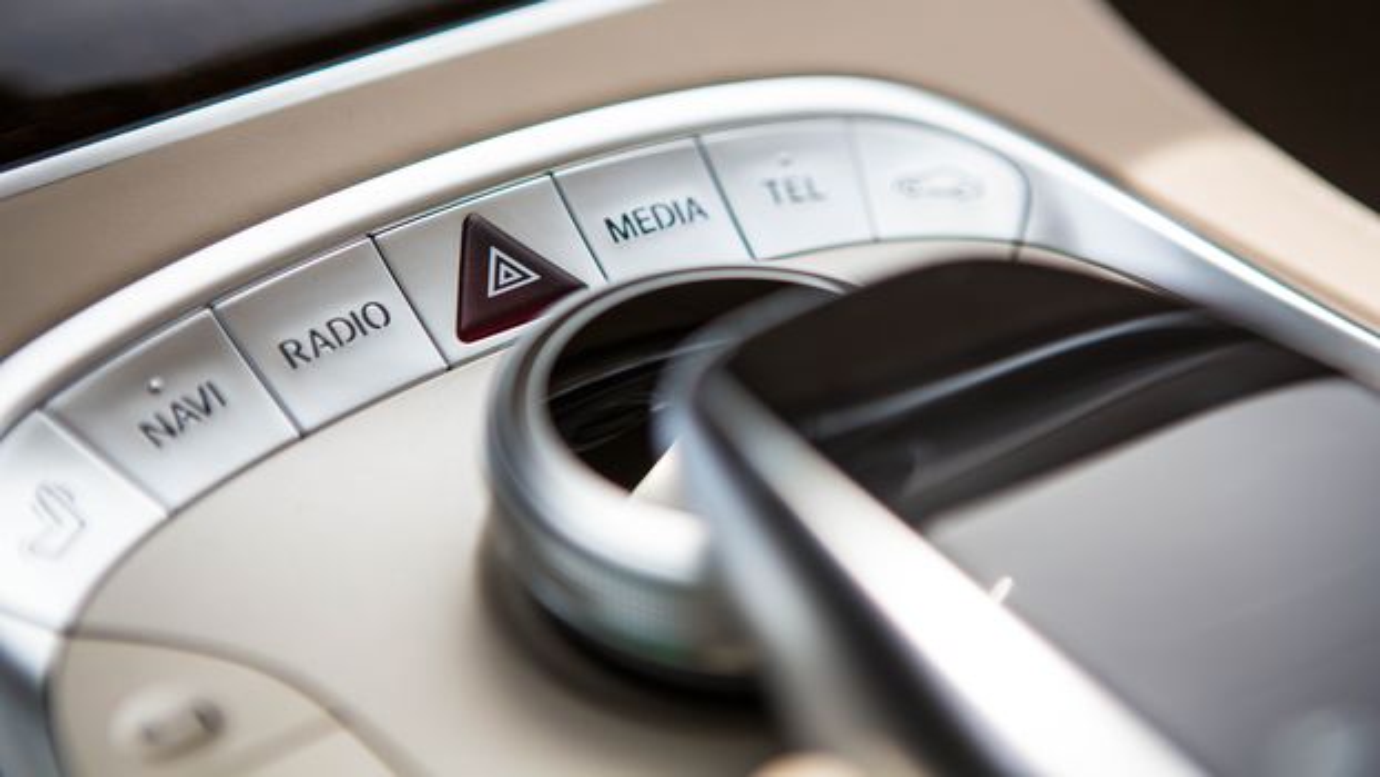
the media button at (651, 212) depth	10.4 inches.
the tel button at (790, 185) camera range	10.8 inches.
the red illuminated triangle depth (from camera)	10.2 inches.
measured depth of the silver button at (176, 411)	9.6 inches.
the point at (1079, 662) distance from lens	7.9 inches.
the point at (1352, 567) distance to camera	8.5 inches.
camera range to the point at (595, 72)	10.6 inches.
